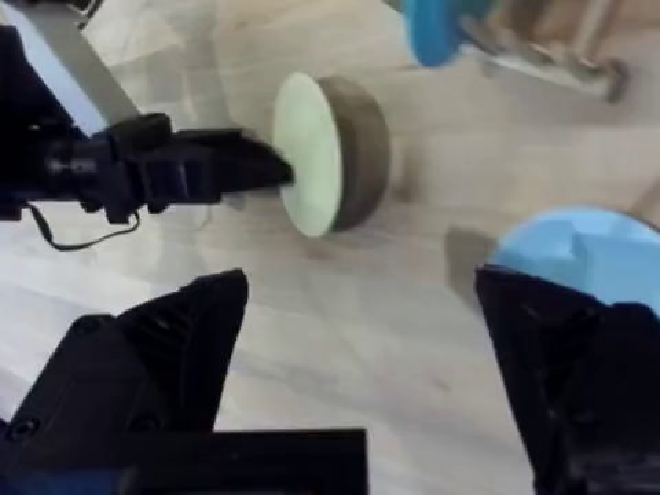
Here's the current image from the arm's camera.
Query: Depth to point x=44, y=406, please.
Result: around 12.5 centimeters
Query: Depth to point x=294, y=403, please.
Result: around 42.6 centimeters
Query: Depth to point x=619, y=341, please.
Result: around 13.2 centimeters
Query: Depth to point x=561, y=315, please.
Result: around 14.7 centimeters
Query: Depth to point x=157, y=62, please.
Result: around 50.1 centimeters
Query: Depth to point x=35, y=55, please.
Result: around 34.5 centimeters
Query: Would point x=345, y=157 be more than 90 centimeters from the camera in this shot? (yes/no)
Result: no
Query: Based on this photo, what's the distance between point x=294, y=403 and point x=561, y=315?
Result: around 31.5 centimeters
